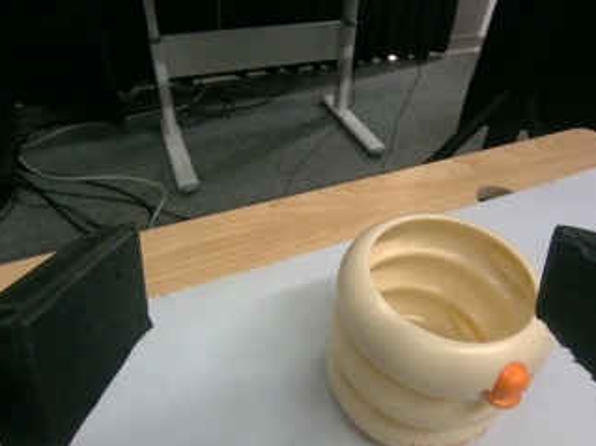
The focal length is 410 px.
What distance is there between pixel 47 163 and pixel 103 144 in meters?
0.21

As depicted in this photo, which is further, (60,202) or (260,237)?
(60,202)

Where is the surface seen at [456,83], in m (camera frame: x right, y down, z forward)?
(0.874, -0.771, 2.214)

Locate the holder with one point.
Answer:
(436, 327)

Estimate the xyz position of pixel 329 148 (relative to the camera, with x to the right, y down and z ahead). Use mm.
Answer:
(130, -304, 1655)

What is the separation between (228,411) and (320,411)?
5.3cm

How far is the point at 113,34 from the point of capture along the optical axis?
1597mm

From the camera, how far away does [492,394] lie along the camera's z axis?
163 mm

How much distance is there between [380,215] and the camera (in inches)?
15.92

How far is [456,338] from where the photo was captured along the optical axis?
246 mm

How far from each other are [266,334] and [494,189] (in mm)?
313

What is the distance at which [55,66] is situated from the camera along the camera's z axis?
1429 mm

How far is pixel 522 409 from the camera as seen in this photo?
241 mm

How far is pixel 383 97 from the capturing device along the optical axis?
6.662 ft

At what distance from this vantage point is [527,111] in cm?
131.0

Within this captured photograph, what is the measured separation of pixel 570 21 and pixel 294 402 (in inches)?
46.34

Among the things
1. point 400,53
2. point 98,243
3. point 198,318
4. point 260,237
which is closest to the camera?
point 98,243
